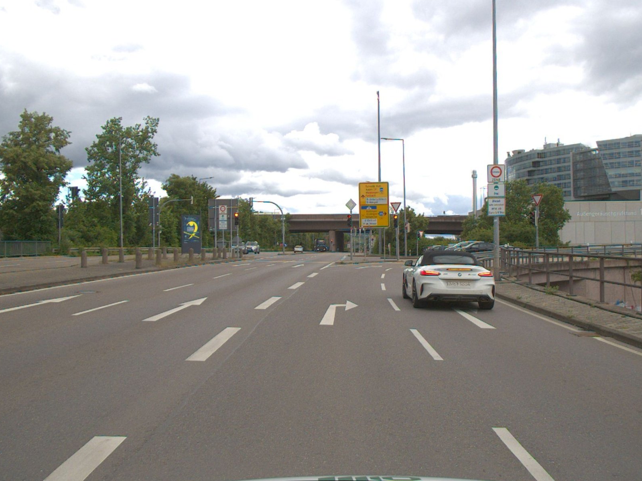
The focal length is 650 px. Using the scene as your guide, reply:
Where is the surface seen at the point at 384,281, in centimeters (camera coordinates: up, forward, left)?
(-149, 2445, -240)

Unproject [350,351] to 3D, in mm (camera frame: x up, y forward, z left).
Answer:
(-1483, 9055, -414)

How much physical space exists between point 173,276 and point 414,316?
14184mm

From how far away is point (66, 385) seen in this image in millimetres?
6725

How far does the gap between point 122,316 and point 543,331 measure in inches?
313

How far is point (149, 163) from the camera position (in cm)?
6956

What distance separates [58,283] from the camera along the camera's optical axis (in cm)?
1958

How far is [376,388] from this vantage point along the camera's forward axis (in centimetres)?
678

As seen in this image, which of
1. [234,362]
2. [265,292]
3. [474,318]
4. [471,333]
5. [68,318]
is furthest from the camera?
[265,292]

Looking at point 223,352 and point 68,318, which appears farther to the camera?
point 68,318

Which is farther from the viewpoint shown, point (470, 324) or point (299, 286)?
point (299, 286)

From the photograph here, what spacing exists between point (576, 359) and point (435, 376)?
2474 millimetres

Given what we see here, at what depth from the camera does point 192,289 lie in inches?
768

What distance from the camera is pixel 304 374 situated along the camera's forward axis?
7.49 m

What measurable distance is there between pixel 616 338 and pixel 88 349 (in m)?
8.21

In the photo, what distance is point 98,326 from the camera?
1130cm

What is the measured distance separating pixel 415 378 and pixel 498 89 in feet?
55.8

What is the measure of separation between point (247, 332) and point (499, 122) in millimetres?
14648

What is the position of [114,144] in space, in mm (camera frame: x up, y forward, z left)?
(9555, 67768, 21435)

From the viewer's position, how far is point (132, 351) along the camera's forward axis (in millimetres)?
8739

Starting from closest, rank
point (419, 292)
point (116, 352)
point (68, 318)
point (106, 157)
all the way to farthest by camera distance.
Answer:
point (116, 352) → point (68, 318) → point (419, 292) → point (106, 157)

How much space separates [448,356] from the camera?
8.74 metres

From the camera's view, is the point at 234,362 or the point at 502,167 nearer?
the point at 234,362
